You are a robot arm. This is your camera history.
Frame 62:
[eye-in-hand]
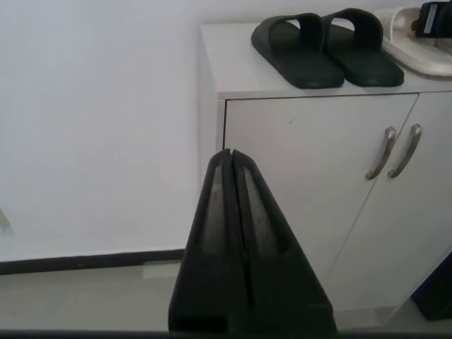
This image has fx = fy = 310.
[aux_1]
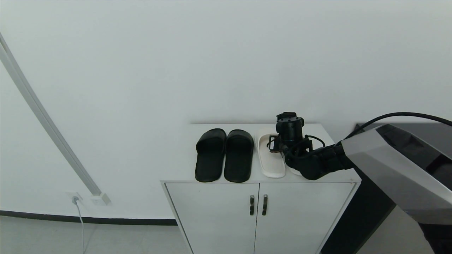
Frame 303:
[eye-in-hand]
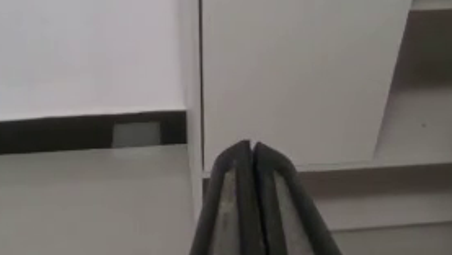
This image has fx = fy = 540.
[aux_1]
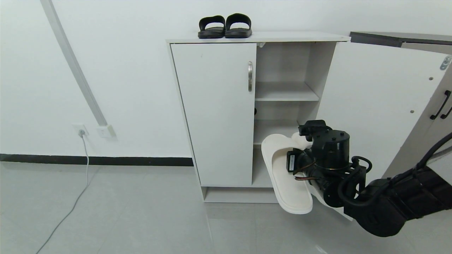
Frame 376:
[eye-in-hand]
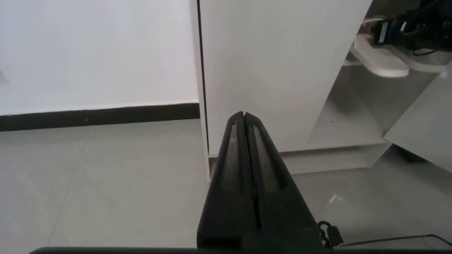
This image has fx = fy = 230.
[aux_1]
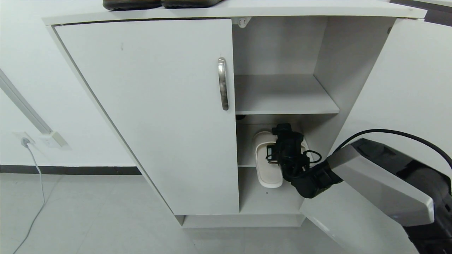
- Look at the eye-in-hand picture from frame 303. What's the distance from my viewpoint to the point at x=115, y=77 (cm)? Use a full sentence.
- The camera sees the point at x=115, y=77 at a depth of 101.5 centimetres.
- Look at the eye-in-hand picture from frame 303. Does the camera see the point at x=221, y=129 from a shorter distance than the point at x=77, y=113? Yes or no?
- Yes
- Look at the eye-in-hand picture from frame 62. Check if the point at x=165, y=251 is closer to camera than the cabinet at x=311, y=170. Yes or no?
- No
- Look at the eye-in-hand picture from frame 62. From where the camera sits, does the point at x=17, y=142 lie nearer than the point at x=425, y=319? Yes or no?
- Yes
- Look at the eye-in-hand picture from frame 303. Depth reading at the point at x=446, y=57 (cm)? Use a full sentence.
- Relative to the camera, the point at x=446, y=57 sits at a depth of 109.0 centimetres.
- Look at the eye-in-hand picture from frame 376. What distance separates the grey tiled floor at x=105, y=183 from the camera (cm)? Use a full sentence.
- Relative to the camera, the grey tiled floor at x=105, y=183 sits at a depth of 71.3 centimetres.
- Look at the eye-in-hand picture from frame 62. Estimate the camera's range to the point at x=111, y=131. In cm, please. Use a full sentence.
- Looking through the camera, the point at x=111, y=131 is about 73.4 centimetres away.
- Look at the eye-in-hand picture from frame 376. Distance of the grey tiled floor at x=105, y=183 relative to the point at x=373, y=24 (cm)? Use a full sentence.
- From the point at x=373, y=24 to the grey tiled floor at x=105, y=183 it is 83.1 centimetres.
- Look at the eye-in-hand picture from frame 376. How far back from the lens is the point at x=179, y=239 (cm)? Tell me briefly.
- The camera depth at the point at x=179, y=239 is 62.1 centimetres.
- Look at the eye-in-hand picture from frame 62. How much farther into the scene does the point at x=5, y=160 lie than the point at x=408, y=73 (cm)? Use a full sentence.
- The extra depth of the point at x=5, y=160 over the point at x=408, y=73 is 28.8 centimetres.
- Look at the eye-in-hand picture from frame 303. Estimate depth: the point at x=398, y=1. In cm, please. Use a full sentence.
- The point at x=398, y=1 appears at a camera distance of 69.7 centimetres.
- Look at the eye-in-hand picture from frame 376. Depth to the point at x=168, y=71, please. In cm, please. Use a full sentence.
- Relative to the camera, the point at x=168, y=71 sits at a depth of 72.7 centimetres.
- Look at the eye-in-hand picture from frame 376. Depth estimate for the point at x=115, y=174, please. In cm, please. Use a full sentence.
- Looking through the camera, the point at x=115, y=174 is about 73.0 centimetres away.
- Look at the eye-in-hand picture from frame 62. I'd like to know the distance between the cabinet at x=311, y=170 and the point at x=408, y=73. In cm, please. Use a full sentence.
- A string stretched from the cabinet at x=311, y=170 to the point at x=408, y=73 would measure 18.9 centimetres.
